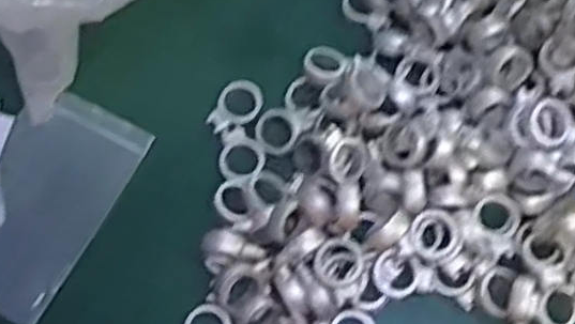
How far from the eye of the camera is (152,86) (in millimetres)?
486

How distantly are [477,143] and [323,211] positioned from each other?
0.09m

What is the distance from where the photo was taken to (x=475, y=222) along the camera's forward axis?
431 mm

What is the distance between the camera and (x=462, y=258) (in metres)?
0.43

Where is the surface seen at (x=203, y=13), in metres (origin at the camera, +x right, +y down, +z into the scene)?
(-0.051, -0.093, 0.486)

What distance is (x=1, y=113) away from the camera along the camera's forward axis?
49.6 centimetres

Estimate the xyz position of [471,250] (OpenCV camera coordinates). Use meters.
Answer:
(0.101, 0.048, 0.428)

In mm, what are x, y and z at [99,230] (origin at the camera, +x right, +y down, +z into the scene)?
(-108, 39, 469)

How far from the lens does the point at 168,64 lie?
1.589ft

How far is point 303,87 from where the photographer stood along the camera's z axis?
47.2 centimetres

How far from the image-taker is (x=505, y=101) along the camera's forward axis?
0.44m

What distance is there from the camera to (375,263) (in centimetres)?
43.2

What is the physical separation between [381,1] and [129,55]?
0.527ft

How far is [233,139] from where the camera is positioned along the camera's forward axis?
0.47 metres
